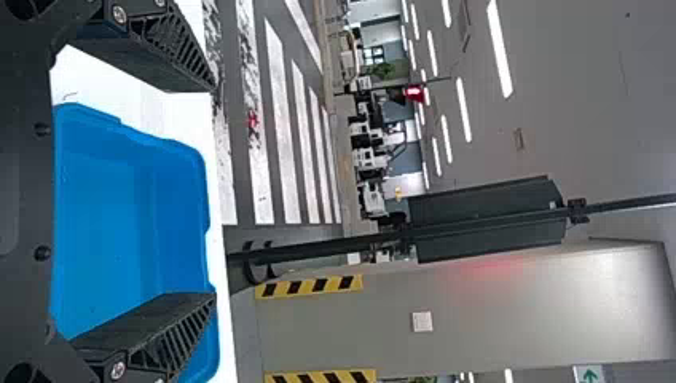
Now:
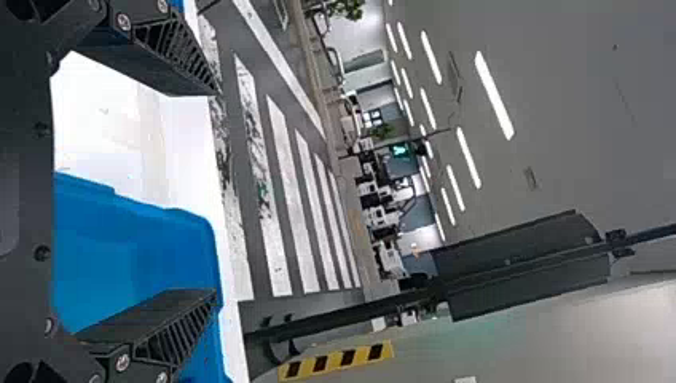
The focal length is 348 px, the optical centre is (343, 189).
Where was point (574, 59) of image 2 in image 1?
[586, 22]
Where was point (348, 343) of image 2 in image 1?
[322, 273]
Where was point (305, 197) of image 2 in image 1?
[295, 131]
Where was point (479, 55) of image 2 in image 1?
[492, 2]
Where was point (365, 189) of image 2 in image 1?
[357, 129]
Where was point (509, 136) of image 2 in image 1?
[507, 93]
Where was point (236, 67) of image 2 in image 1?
out of view
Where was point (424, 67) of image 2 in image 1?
[435, 7]
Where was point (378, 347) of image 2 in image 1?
[349, 278]
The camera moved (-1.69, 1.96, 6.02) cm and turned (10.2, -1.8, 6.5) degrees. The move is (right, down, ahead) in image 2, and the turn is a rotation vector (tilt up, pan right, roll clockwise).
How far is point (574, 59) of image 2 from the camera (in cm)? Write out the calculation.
Same point in image 1: (586, 22)
Lens distortion: small
Without the rotation = (586, 22) rotated by (-10.2, 1.8, -6.5) degrees = (568, 65)
Shift in x = 568 - 574 = -6 px, too small to triangulate
Estimated depth ≈ 270.5 cm
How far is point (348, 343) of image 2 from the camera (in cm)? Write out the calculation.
Same point in image 1: (322, 273)
Lens distortion: small
Without the rotation = (322, 273) rotated by (-10.2, 1.8, -6.5) degrees = (346, 343)
Shift in x = 346 - 348 = -2 px, too small to triangulate
Estimated depth ≈ 244.1 cm
